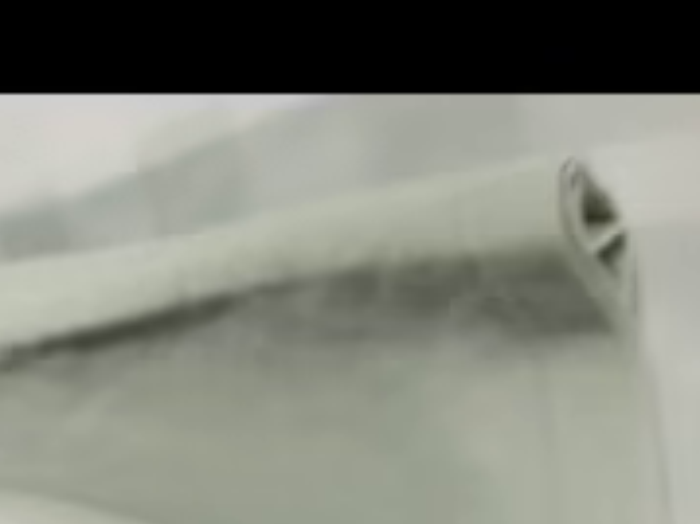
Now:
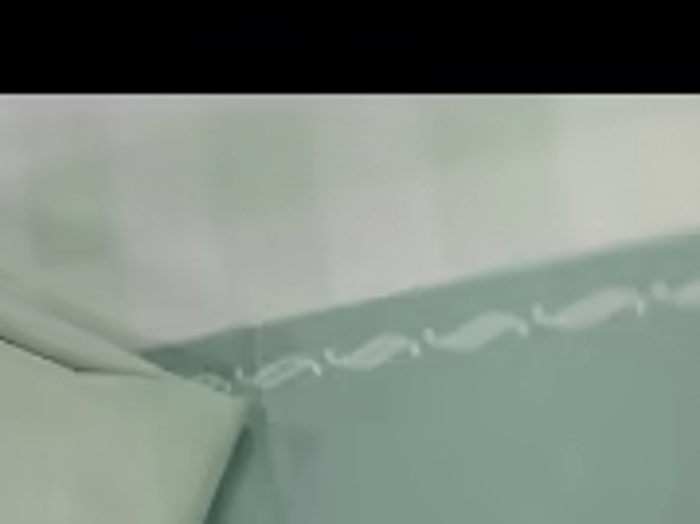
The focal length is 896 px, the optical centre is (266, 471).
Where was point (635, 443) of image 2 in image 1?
out of view
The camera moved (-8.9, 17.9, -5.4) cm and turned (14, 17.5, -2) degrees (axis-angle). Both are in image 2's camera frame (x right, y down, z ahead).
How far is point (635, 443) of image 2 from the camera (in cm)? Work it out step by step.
Same point in image 1: out of view, so can't triangulate
Estimated depth ≈ 29.2 cm
